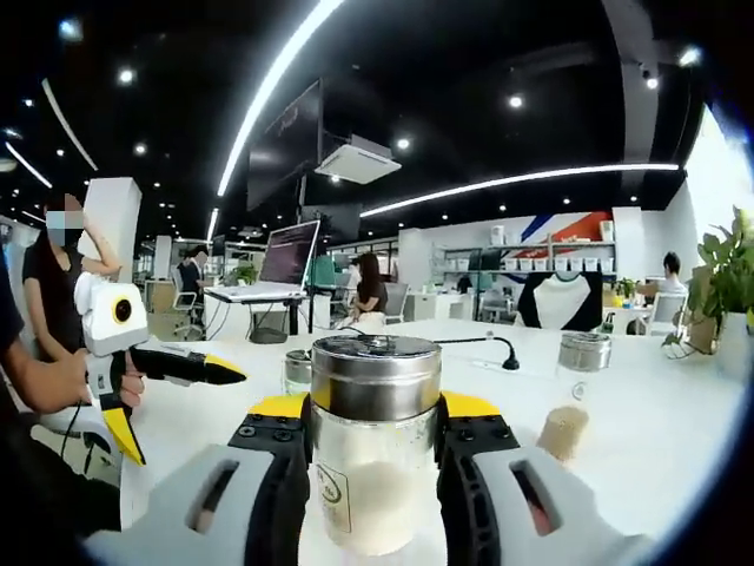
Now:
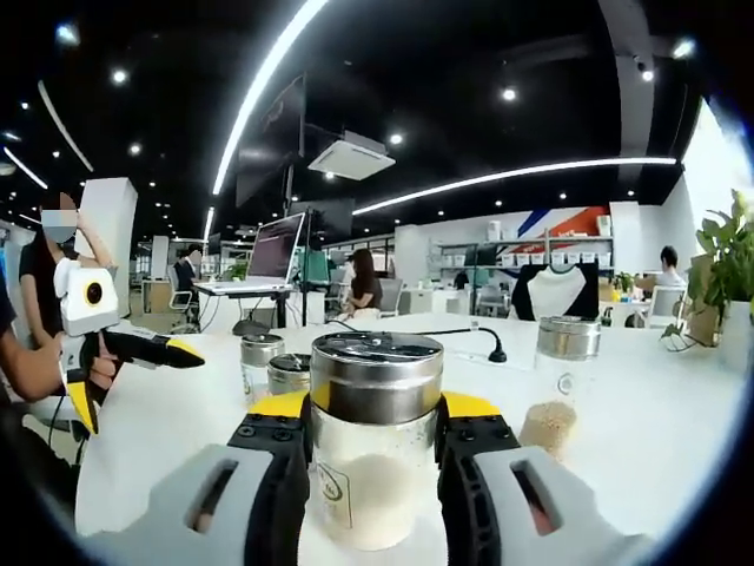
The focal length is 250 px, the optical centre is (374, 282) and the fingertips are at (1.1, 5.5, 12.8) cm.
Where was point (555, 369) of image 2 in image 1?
[571, 379]
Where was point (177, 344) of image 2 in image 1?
[214, 361]
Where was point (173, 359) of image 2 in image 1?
[211, 375]
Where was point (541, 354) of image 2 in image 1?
[561, 367]
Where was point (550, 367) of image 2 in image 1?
[567, 377]
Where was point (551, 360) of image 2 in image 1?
[569, 372]
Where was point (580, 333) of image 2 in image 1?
[595, 350]
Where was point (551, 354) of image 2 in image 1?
[569, 367]
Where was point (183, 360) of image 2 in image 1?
[222, 376]
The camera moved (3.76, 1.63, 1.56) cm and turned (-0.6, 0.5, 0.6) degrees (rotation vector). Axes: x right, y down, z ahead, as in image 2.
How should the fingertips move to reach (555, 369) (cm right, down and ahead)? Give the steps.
In image 1: (571, 379)
Lens distortion: too large to triangulate
Depth by eye ≈ 13.3 cm
Right of the camera ≈ 12.7 cm
Down from the camera ≈ 6.1 cm
From the fingertips = (right, down, depth) − fingertips = (12.7, 6.1, 13.3) − (1.1, 5.5, 12.8) = (11.6, 0.6, 0.5) cm
Between the fingers? no
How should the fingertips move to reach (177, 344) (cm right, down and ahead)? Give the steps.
In image 1: (214, 361)
Lens distortion: too large to triangulate
Depth by eye ≈ 19.0 cm
Right of the camera ≈ -20.2 cm
Down from the camera ≈ 6.3 cm
From the fingertips = (right, down, depth) − fingertips = (-20.2, 6.3, 19.0) − (1.1, 5.5, 12.8) = (-21.3, 0.8, 6.2) cm
Between the fingers? no
